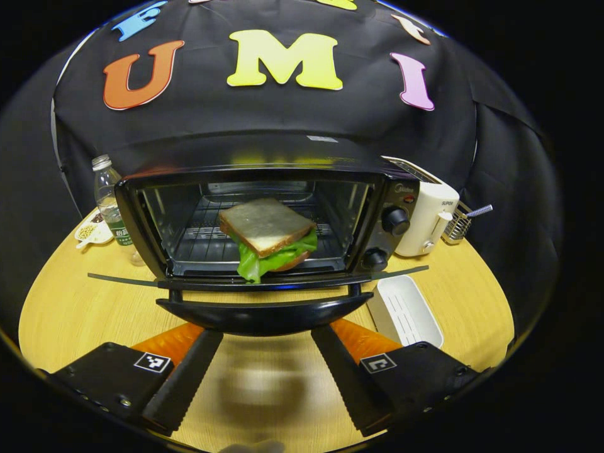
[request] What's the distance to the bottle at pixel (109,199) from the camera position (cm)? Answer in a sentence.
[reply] From the lens, the bottle at pixel (109,199) is about 17.4 cm away.
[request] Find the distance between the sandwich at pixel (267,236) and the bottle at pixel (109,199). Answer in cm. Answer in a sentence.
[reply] The sandwich at pixel (267,236) and the bottle at pixel (109,199) are 23.0 cm apart.
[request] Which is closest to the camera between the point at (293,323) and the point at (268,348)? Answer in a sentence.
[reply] Between the point at (293,323) and the point at (268,348), the one more in the foreground is the point at (293,323).
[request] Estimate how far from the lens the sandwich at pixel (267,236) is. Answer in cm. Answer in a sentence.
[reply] The depth of the sandwich at pixel (267,236) is 22.9 cm.
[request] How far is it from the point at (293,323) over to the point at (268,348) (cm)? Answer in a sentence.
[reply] distance from the point at (293,323) to the point at (268,348) is roughly 14.4 cm
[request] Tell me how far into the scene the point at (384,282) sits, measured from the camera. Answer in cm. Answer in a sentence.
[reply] Looking through the camera, the point at (384,282) is about 25.1 cm away.
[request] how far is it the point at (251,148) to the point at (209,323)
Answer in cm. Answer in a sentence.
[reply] The distance from the point at (251,148) to the point at (209,323) is 20.7 cm.
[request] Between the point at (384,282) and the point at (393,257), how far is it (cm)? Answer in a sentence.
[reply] The point at (384,282) lies at a distance from the point at (393,257) of about 11.2 cm.
